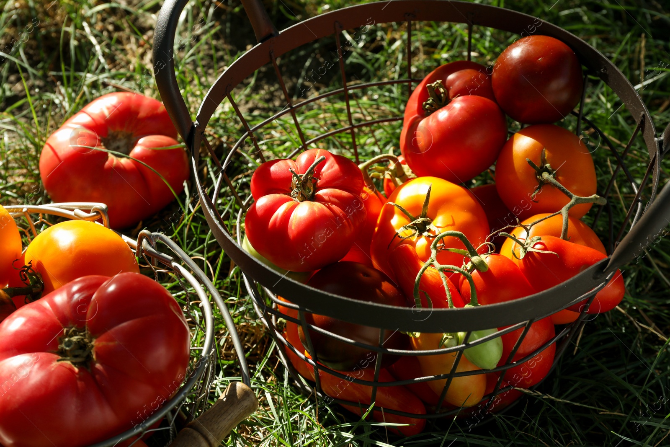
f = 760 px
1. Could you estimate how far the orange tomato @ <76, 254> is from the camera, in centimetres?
About 44 cm.
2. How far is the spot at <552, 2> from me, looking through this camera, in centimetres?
Approximately 75 cm.
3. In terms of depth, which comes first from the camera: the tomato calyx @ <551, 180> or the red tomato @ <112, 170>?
Pretty sure it's the tomato calyx.
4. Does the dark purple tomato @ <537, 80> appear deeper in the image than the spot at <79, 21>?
No
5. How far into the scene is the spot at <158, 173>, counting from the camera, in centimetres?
About 59 cm from the camera.
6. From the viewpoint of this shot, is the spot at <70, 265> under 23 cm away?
No
